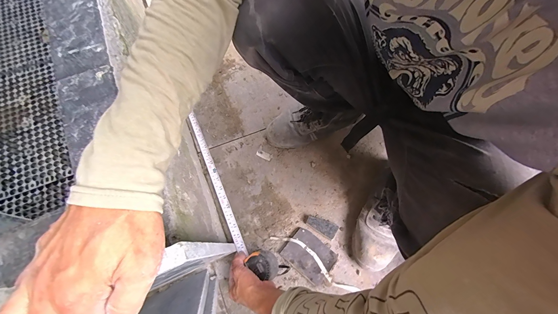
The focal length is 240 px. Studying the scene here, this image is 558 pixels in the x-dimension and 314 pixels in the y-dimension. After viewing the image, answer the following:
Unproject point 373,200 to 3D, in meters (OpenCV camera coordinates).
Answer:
(0.223, 0.103, 0.568)

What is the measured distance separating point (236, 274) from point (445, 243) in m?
0.400

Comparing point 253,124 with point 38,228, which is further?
point 253,124

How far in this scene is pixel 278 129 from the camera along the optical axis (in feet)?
2.044

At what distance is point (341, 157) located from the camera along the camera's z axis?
0.678 metres

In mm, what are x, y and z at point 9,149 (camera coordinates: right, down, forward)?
(-929, -26, 827)

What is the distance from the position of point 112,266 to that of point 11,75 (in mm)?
1263

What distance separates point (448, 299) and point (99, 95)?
1.450ft

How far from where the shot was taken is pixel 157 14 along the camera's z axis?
0.756 ft

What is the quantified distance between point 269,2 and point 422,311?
0.314m

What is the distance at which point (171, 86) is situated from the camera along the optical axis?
0.223 metres

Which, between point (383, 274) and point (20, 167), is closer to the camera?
point (383, 274)

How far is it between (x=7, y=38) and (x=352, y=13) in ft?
4.772

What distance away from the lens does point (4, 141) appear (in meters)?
0.840

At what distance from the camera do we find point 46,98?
0.898 metres

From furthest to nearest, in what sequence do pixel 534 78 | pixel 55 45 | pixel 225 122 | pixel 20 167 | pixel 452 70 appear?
1. pixel 20 167
2. pixel 225 122
3. pixel 55 45
4. pixel 452 70
5. pixel 534 78

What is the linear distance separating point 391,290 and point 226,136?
55.9 cm

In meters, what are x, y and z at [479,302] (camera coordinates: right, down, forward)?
(0.115, 0.084, 0.138)

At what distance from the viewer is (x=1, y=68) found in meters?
0.952

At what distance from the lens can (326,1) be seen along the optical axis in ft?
0.959

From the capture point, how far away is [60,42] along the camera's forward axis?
366mm

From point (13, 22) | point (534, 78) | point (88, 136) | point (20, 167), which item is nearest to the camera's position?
point (534, 78)

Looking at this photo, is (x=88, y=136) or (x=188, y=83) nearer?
(x=188, y=83)
